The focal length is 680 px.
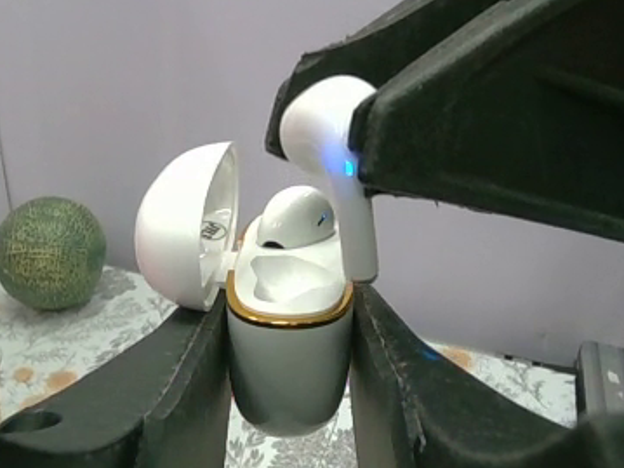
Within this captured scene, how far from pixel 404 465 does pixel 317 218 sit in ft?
0.244

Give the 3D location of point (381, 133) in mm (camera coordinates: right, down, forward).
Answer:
(10, -14, 95)

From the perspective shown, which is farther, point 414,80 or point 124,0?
point 124,0

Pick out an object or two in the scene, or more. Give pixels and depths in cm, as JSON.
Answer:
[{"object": "open charging case", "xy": [291, 347], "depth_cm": 11.5}]

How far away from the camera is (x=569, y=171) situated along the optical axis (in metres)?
0.118

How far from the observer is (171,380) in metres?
0.090

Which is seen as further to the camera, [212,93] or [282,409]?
[212,93]

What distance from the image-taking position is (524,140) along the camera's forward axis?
111 mm

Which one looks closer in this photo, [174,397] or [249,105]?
[174,397]

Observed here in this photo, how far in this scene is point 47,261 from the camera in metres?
0.689

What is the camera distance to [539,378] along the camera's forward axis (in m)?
0.709

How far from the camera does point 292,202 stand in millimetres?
140

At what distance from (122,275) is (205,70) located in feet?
0.889

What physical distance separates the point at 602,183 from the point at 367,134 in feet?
0.171

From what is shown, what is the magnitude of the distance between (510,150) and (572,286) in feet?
2.228

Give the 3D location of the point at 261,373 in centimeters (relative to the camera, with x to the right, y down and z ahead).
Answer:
(-0.9, 2.4, 11.8)

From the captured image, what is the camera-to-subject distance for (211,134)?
779 millimetres

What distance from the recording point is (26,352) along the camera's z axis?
68.6 centimetres
